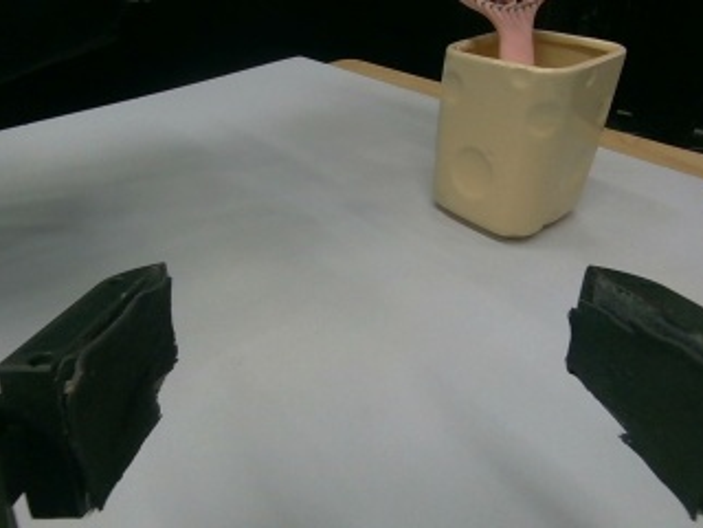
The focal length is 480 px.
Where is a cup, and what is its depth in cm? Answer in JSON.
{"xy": [526, 133], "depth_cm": 26.1}
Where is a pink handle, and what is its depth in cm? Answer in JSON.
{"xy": [515, 36], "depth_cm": 29.1}
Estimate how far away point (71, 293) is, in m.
0.290
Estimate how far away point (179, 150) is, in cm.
45.1
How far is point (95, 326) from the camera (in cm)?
7.1
